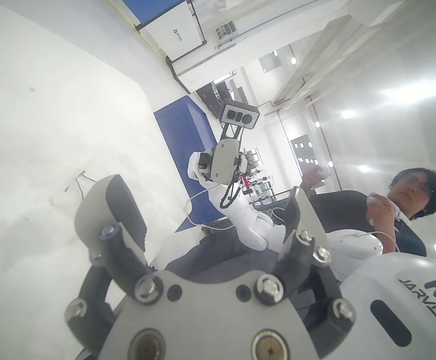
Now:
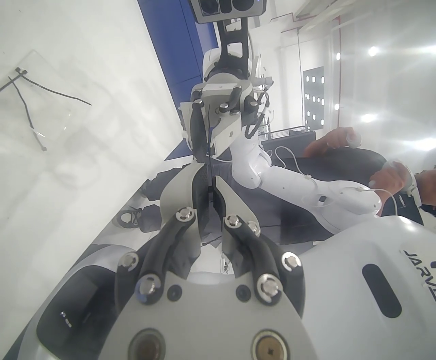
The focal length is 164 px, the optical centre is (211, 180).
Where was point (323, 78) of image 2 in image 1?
[309, 143]
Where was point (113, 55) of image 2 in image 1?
[140, 155]
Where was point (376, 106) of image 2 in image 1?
[368, 157]
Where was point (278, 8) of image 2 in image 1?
[258, 99]
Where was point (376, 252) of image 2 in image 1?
[377, 288]
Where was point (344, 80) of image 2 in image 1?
[329, 142]
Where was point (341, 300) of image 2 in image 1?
[358, 342]
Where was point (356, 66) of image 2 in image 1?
[336, 128]
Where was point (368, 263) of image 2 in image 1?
[374, 300]
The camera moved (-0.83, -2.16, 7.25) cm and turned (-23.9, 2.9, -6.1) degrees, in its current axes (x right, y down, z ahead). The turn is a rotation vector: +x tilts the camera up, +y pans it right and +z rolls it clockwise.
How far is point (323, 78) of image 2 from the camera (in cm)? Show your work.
Same point in image 1: (309, 143)
Lens distortion: too large to triangulate
Depth ≈ 468.8 cm
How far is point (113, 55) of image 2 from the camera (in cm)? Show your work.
Same point in image 1: (140, 155)
Lens distortion: too large to triangulate
Depth ≈ 35.1 cm
